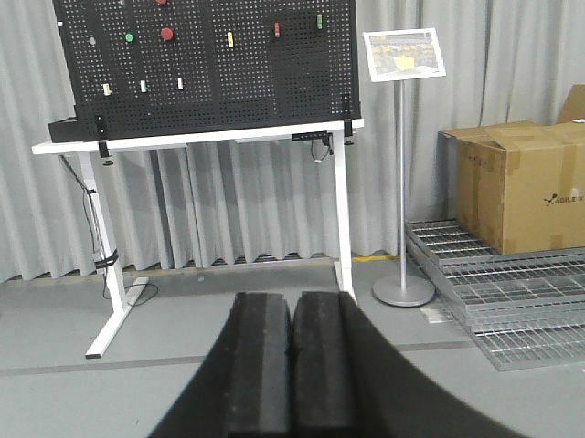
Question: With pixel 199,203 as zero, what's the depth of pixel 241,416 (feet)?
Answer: -7.6 feet

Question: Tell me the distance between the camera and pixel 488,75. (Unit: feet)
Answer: 7.7 feet

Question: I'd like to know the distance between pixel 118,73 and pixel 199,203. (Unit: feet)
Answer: 3.1 feet

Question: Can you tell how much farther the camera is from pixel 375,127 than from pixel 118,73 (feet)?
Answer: 2.5 feet

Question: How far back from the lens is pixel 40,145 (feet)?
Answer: 5.3 feet

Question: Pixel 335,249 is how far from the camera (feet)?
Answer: 8.1 feet

